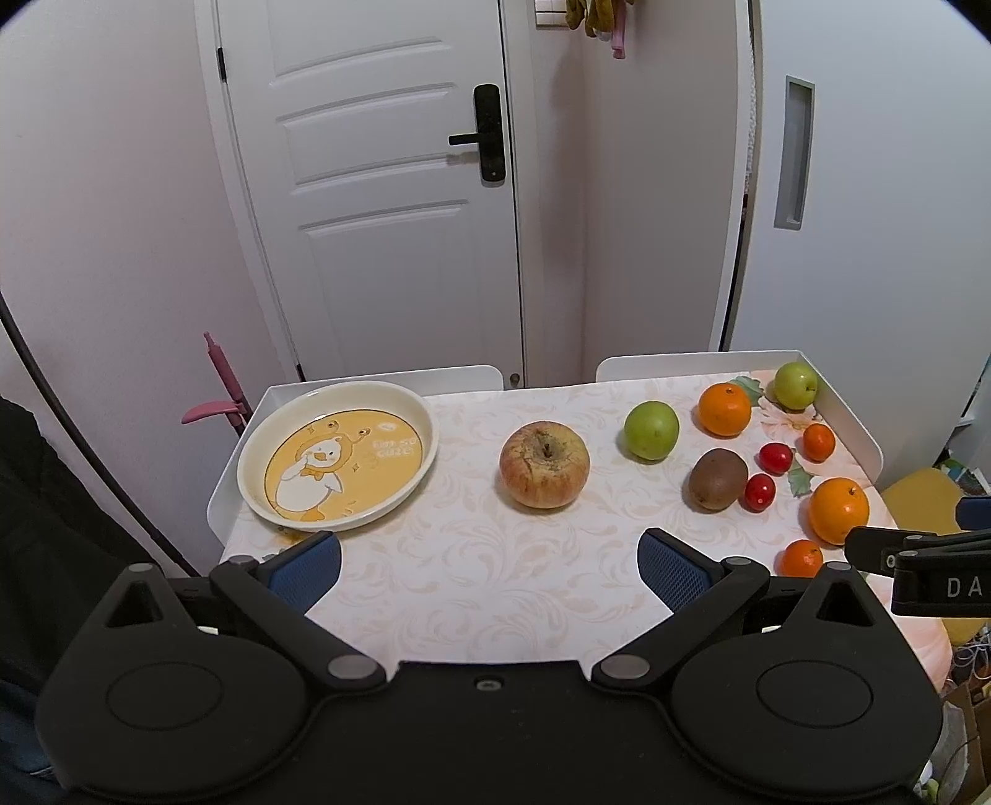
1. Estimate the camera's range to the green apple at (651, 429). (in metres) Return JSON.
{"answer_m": 0.394}
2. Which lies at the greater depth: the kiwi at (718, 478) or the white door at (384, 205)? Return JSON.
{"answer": "white door"}
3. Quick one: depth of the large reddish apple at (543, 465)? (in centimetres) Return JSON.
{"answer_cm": 35.3}
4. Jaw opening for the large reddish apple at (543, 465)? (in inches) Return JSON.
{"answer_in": 2.9}
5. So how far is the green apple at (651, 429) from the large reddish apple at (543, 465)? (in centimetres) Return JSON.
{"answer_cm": 11.4}
